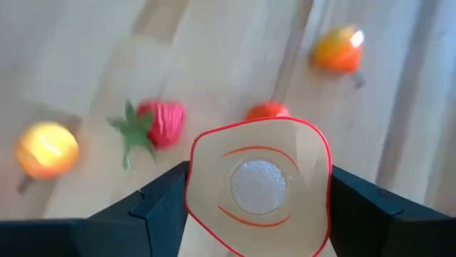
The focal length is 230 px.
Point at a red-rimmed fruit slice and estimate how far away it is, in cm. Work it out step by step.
Position in the image: (258, 183)
Opposite edges: (187, 186), (330, 186)
Size in pixels = 330 − 187 = 143 px
Physical size ≈ 5.4 cm
Distance = focal length × physical size ÷ size in pixels = 230 × 5.4 ÷ 143 = 8.7 cm
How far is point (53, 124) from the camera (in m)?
0.14
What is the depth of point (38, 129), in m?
0.13
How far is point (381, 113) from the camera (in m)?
0.18
